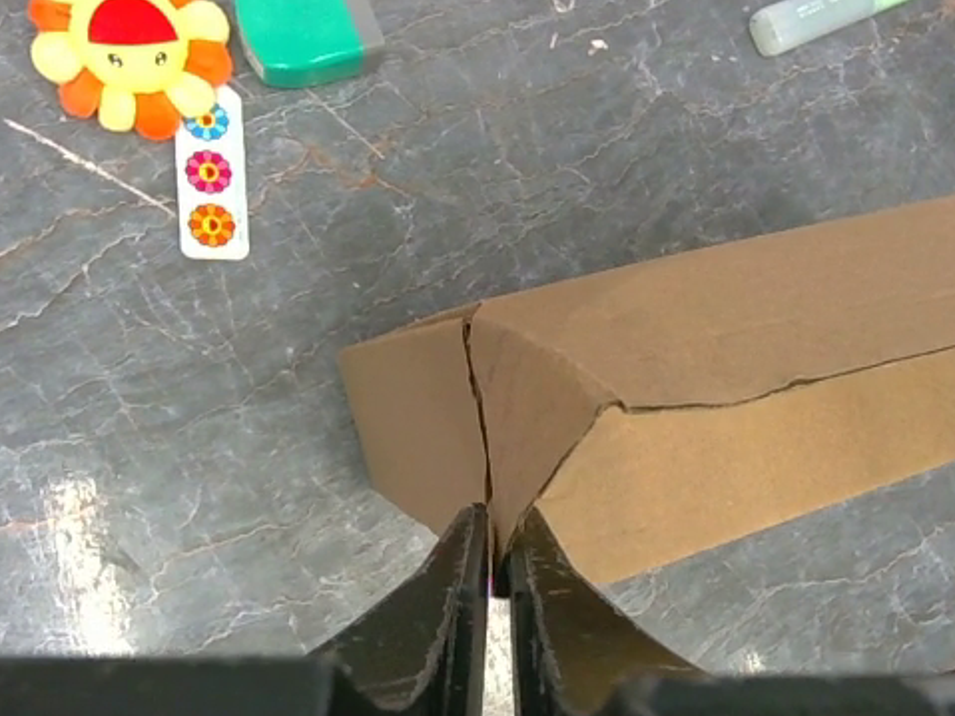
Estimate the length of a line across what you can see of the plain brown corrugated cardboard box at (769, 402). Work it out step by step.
Physical span ~ 6.7 cm
Endpoints: (731, 244), (796, 515)
Span in the image = sqrt((796 - 731)**2 + (515 - 244)**2) = 279 px
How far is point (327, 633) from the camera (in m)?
0.32
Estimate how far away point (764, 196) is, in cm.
39.7
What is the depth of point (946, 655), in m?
0.42
